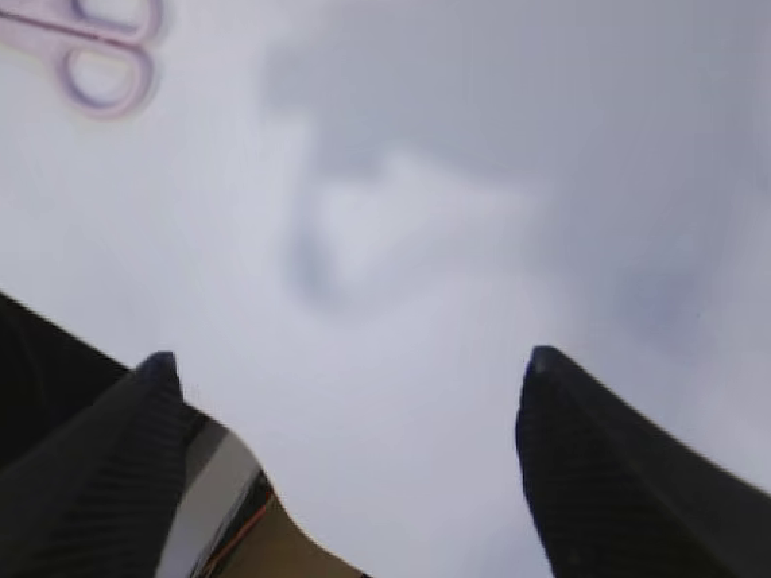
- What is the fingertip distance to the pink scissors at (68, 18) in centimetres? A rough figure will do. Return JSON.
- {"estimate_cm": 18}
